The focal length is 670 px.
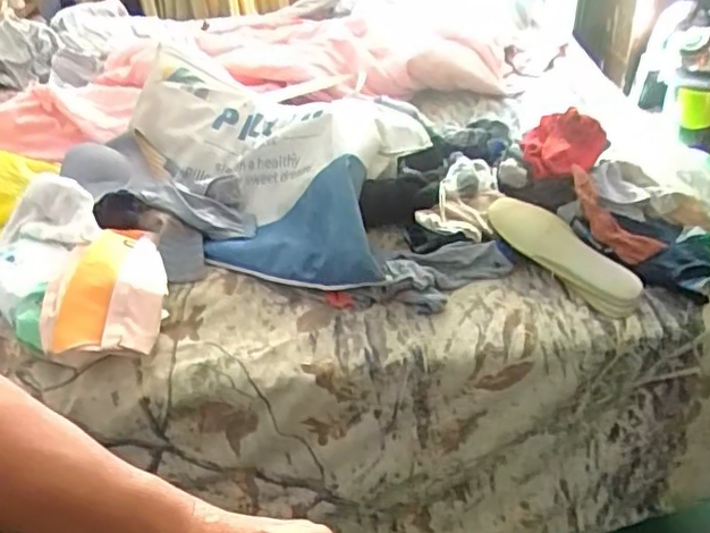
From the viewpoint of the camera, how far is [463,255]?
98.9 centimetres

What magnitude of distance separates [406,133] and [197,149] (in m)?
0.390

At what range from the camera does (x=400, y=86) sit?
1451 mm

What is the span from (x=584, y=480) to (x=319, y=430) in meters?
0.439

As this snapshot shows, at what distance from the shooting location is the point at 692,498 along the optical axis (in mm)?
1151

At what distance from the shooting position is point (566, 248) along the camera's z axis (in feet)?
3.215

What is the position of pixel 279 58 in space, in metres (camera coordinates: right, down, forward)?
(-0.172, -0.475, 1.526)

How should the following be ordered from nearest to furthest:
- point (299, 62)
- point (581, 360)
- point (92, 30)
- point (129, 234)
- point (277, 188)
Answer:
point (581, 360)
point (129, 234)
point (277, 188)
point (299, 62)
point (92, 30)

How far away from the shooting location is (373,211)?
3.528 feet

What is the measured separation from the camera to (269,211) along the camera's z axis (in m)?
1.112

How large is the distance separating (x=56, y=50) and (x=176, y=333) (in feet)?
3.706

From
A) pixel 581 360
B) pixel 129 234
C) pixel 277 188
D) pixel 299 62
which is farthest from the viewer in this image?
pixel 299 62

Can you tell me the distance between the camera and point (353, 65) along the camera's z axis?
4.552 feet

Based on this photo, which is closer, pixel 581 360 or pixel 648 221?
pixel 581 360

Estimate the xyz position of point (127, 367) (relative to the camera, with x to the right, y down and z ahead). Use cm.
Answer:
(-31.8, 14.2, 92.8)

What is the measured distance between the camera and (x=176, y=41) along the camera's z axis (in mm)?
1752

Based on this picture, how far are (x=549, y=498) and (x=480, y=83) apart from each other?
0.888 meters

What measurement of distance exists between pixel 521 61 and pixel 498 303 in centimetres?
89.2

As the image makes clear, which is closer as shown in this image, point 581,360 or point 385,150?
point 581,360

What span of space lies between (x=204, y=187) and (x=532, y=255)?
52.7 cm

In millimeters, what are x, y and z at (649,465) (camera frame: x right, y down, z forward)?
(453, 307, 1048)

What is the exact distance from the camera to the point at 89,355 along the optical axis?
86.5cm
